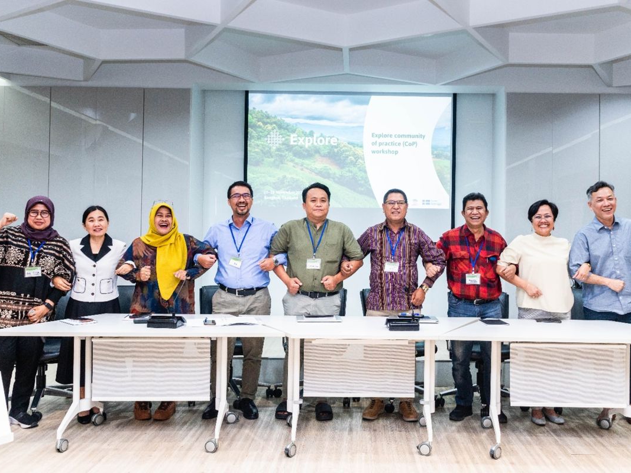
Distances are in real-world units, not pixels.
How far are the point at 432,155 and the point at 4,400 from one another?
18.1 feet

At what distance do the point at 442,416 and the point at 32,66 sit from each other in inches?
219

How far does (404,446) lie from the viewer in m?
3.27

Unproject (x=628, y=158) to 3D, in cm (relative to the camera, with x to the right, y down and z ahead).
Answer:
(357, -89, 601)

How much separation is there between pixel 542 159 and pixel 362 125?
2.13m

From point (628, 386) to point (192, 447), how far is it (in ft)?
9.03

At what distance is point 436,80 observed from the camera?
6.06m

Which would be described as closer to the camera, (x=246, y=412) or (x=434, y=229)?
(x=246, y=412)

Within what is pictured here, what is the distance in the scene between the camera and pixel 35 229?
3630mm

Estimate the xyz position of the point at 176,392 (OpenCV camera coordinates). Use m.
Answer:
(-0.89, 1.00, 3.42)

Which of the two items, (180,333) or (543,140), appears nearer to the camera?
(180,333)

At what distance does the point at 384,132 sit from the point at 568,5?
2481mm

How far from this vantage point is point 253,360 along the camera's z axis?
13.0 ft

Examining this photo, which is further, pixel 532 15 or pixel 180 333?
pixel 532 15

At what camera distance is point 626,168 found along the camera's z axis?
6005 millimetres

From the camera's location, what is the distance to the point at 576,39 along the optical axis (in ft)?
18.2

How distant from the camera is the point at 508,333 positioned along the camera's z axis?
3.15 metres

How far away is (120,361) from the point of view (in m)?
3.42

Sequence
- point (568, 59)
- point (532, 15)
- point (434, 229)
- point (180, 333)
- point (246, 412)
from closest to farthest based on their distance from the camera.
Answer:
point (180, 333)
point (246, 412)
point (532, 15)
point (568, 59)
point (434, 229)

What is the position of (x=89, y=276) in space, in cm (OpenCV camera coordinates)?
(-162, 29, 381)

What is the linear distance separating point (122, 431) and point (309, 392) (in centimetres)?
128

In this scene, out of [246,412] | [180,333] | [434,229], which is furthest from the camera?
[434,229]

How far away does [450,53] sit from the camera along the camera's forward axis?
5.91 metres
